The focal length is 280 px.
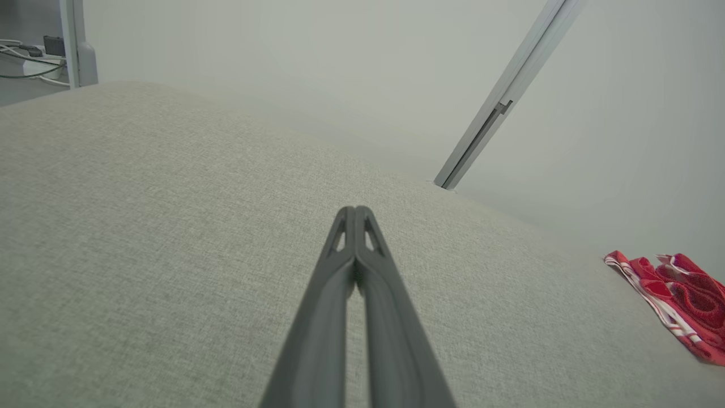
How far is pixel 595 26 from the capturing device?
1.826 ft

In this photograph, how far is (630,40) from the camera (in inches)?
22.00

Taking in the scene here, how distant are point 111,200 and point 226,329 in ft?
0.46

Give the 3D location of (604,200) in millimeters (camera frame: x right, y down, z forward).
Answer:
(663, 24, 751)

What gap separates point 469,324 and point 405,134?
0.56m

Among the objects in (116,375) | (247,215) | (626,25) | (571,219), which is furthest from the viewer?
(571,219)

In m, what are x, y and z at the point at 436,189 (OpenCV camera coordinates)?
(0.117, -0.004, 0.448)

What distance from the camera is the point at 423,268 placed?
269 mm

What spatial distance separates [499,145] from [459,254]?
0.50 m

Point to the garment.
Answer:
(680, 300)

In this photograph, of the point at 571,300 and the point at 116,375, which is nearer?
the point at 116,375

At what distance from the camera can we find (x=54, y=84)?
0.98m

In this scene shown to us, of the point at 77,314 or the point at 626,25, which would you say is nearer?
the point at 77,314

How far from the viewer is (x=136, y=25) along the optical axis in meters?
0.67

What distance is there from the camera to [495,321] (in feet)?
0.82

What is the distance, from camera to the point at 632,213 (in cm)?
76.1

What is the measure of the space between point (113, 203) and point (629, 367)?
0.49 meters

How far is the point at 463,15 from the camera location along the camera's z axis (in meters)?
0.58
